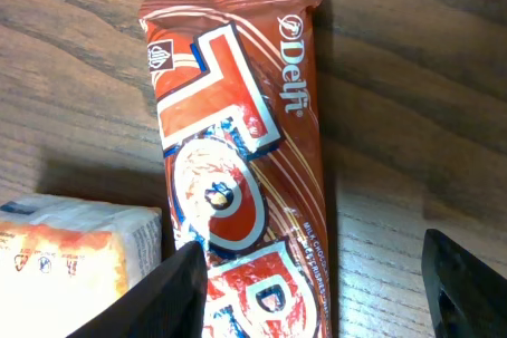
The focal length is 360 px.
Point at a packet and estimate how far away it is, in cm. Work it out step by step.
Pixel: (230, 38)
Opposite edges: (166, 167), (321, 161)
Apparent size = sqrt((321 - 166)^2 + (167 - 161)^2) = 155 px
True size: about 4.3 cm
Depth = focal length * true size / apparent size = 360 * 4.3 / 155 = 10.0 cm
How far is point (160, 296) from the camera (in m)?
0.07
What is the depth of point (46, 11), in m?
0.12
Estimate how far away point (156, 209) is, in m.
0.12
